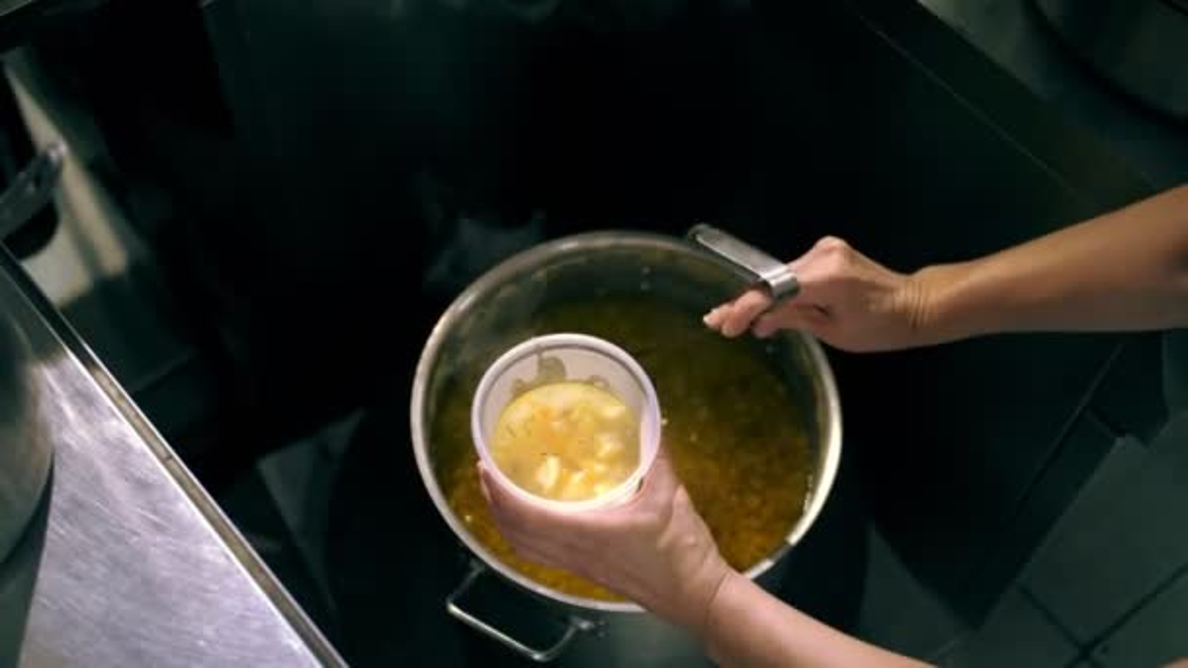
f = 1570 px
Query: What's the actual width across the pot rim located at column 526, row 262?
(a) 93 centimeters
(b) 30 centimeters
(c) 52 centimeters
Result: b
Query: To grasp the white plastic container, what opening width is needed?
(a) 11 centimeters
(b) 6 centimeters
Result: a
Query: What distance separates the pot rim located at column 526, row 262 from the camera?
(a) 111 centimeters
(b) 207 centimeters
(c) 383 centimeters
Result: a
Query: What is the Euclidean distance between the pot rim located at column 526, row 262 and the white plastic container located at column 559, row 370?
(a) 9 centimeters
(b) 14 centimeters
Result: b
